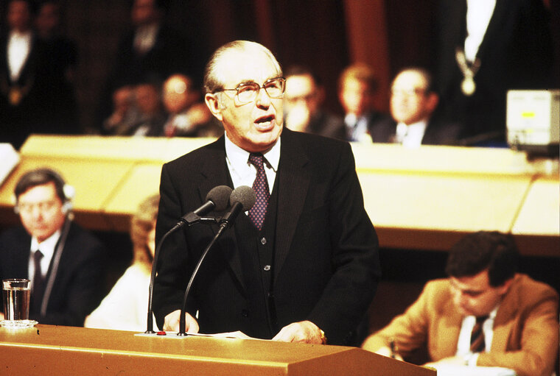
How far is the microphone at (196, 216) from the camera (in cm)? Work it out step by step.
Edge pixels: (229, 187), (144, 332)
Actual span across the view: about 39.1 cm
Span in pixels = sqrt((229 - 144)^2 + (332 - 187)^2) = 168 px
Focal length: about 1780 px
Distance = focal length * actual span / span in pixels = 1780 * 39.1 / 168 = 414.3 cm
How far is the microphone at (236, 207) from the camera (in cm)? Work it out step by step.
Edge pixels: (243, 185), (228, 226)
Actual span across the view: about 10.3 cm
Span in pixels = sqrt((243 - 228)^2 + (226 - 185)^2) = 44 px
Distance = focal length * actual span / span in pixels = 1780 * 10.3 / 44 = 416.7 cm
